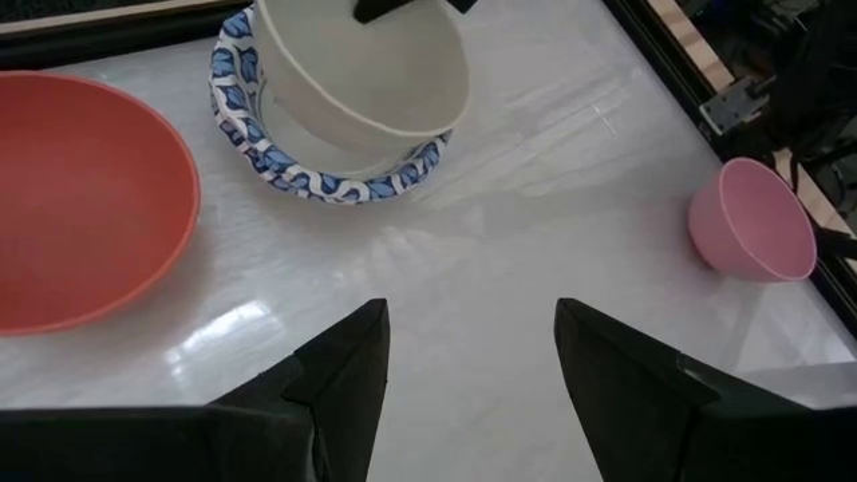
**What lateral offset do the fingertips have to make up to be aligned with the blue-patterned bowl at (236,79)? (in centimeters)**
15.4cm to the left

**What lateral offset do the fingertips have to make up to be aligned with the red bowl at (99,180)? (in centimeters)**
23.3cm to the left

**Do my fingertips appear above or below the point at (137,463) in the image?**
above

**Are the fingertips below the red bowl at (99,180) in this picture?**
yes

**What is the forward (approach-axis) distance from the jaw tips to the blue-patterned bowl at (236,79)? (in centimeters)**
23.9cm

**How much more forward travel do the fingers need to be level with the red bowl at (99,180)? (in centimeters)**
18.6cm

